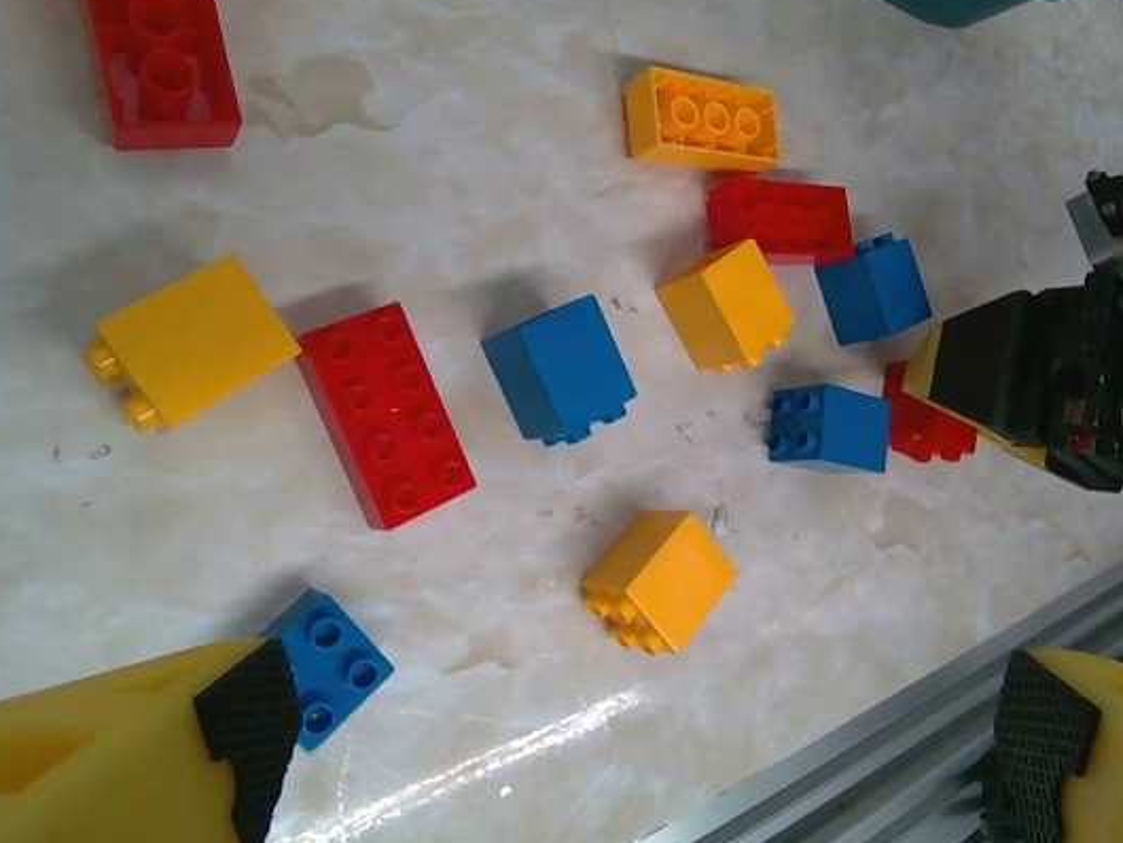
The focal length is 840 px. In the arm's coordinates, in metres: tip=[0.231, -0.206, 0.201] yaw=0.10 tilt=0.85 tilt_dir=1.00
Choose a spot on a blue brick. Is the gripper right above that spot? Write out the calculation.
Blue brick: at (827, 426)
Spot straight below the gripper: (278, 587)
Error right in the picture ≈ 0.196 m
Error up in the picture ≈ 0.060 m
Picture right, in the arm's axes = (cos(yaw), sin(yaw)) = (cos(0.10), sin(0.10)) = (0.995, 0.100)
Picture up, in the arm's axes = (-sin(yaw), cos(yaw)) = (-0.100, 0.995)
Move = error right * picture right + error up * picture up = 0.196 * (0.995, 0.100) + 0.060 * (-0.100, 0.995) = (0.189, 0.079) m
New position = tip + move = (0.231, -0.206) + (0.189, 0.079) = (0.420, -0.127) m
Distance to move = sqrt(0.189^2 + 0.079^2) = 0.205 m
Lined up (within 0.02 m)? 0.205 >= 0.02, so no
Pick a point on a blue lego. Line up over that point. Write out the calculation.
Blue lego: at (558, 365)
Spot straight below the gripper: (278, 587)
Error right in the picture ≈ 0.073 m
Error up in the picture ≈ 0.070 m
Picture right, in the arm's axes = (cos(yaw), sin(yaw)) = (cos(0.10), sin(0.10)) = (0.995, 0.100)
Picture up, in the arm's axes = (-sin(yaw), cos(yaw)) = (-0.100, 0.995)
Move = error right * picture right + error up * picture up = 0.073 * (0.995, 0.100) + 0.070 * (-0.100, 0.995) = (0.066, 0.077) m
New position = tip + move = (0.231, -0.206) + (0.066, 0.077) = (0.297, -0.129) m
Distance to move = sqrt(0.066^2 + 0.077^2) = 0.101 m
Already lined up (within 0.02 m)? 0.101 >= 0.02, so no
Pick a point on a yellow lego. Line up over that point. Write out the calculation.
Yellow lego: at (195, 342)
Spot straight below the gripper: (278, 587)
Error right in the picture ≈ -0.032 m
Error up in the picture ≈ 0.064 m
Picture right, in the arm's axes = (cos(yaw), sin(yaw)) = (cos(0.10), sin(0.10)) = (0.995, 0.100)
Picture up, in the arm's axes = (-sin(yaw), cos(yaw)) = (-0.100, 0.995)
Move = error right * picture right + error up * picture up = -0.032 * (0.995, 0.100) + 0.064 * (-0.100, 0.995) = (-0.038, 0.060) m
New position = tip + move = (0.231, -0.206) + (-0.038, 0.060) = (0.193, -0.146) m
Distance to move = sqrt((-0.038)^2 + 0.060^2) = 0.071 m
Already lined up (within 0.02 m)? 0.071 >= 0.02, so no
